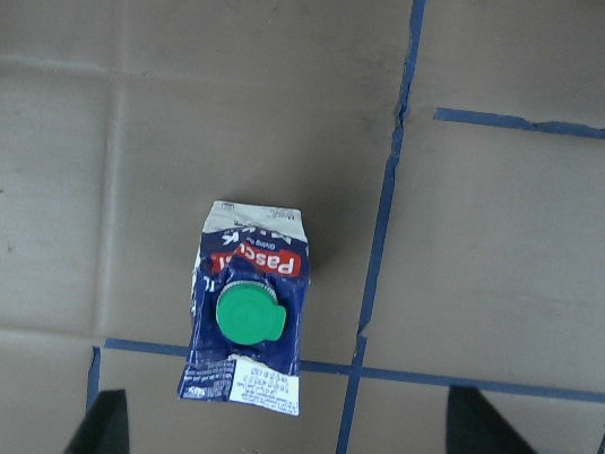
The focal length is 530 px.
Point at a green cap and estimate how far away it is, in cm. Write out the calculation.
Pixel: (249, 313)
Edge pixels: (216, 313), (285, 313)
Size in pixels = 285 − 216 = 69 px
Actual size ≈ 3.5 cm
Depth = focal length × actual size / size in pixels = 530 × 3.5 / 69 = 26.9 cm
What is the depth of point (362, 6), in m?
0.411
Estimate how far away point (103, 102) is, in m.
0.429
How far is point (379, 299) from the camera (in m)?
0.459
